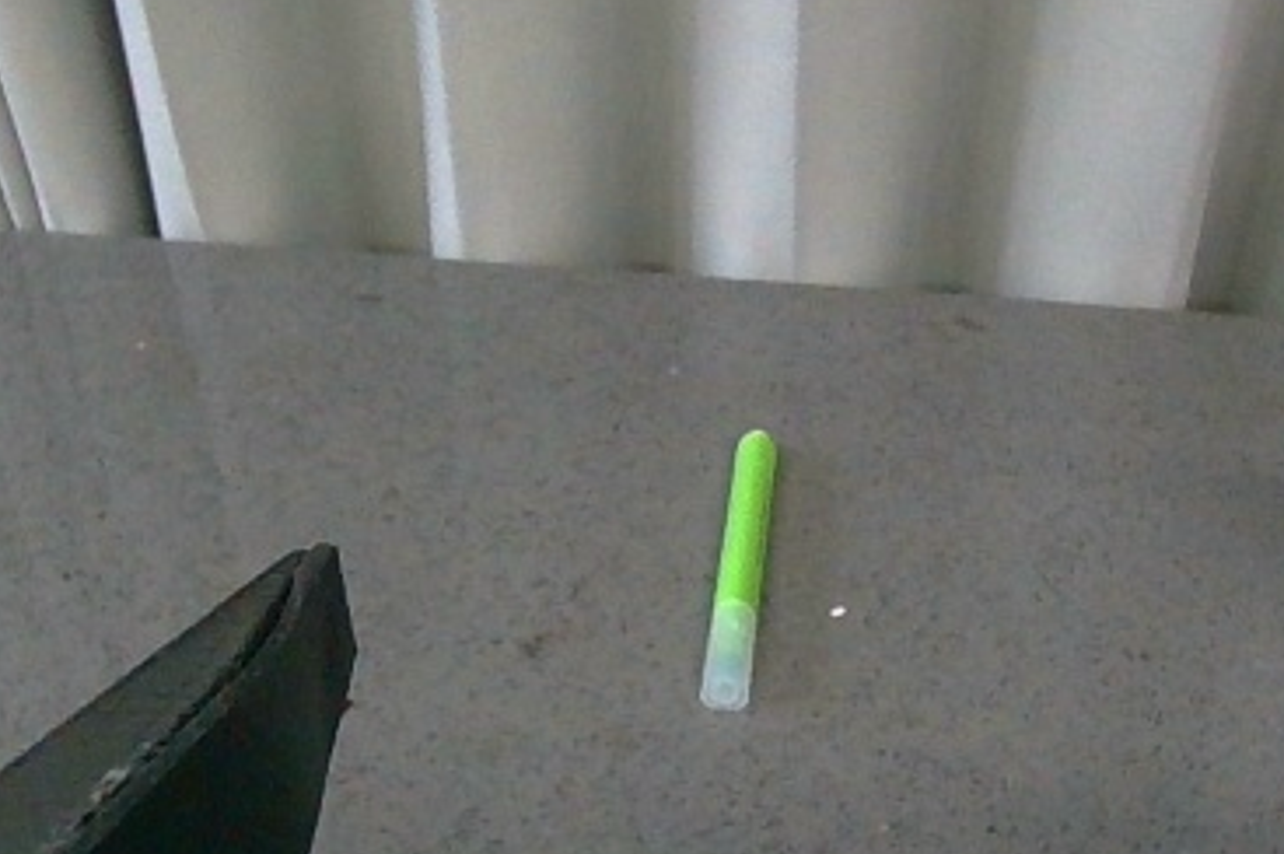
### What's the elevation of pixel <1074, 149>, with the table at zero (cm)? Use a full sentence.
Measured up from the table, pixel <1074, 149> is at 8.6 cm.

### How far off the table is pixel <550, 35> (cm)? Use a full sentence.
Pixel <550, 35> is 12.5 cm above the table.

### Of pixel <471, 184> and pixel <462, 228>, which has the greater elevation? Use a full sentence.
Of pixel <471, 184> and pixel <462, 228>, pixel <471, 184> is higher.

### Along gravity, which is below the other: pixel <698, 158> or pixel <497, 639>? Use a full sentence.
The one that's lower is pixel <497, 639>.

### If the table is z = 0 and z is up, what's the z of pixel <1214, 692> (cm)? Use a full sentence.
Pixel <1214, 692> is 0.0 cm above the table.

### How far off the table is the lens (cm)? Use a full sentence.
The camera is 33.7 cm above the table.

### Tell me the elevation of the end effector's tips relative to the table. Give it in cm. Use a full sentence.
To bring its tips level with the table, the hand must descend 26.8 cm.

